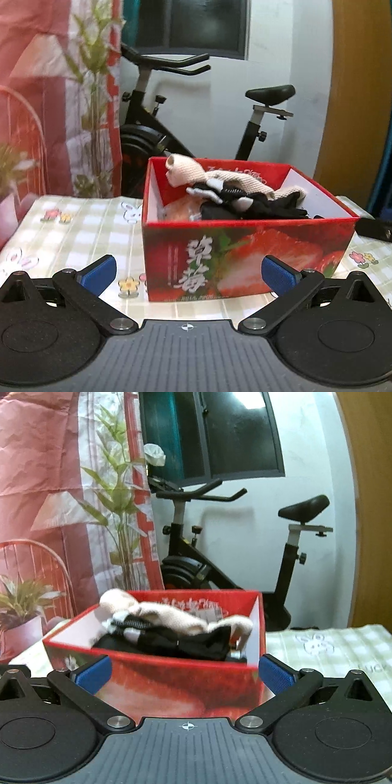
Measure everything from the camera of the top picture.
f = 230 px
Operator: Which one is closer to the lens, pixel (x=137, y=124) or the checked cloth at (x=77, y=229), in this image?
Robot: The checked cloth at (x=77, y=229) is closer to the camera.
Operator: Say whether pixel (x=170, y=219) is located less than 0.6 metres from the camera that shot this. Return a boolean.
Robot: True
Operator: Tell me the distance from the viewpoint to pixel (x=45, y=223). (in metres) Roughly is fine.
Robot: Pixel (x=45, y=223) sits about 0.40 metres away.
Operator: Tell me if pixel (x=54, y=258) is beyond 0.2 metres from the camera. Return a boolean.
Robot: True
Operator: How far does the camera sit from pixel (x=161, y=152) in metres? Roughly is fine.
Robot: Roughly 1.11 metres.
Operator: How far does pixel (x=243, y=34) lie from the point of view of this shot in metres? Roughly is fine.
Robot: 1.15 metres.
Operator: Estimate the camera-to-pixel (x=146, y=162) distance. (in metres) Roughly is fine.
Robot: It's 1.14 metres away.
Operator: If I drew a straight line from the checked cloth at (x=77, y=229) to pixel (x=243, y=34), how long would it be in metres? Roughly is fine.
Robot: About 1.44 metres, straight-line.
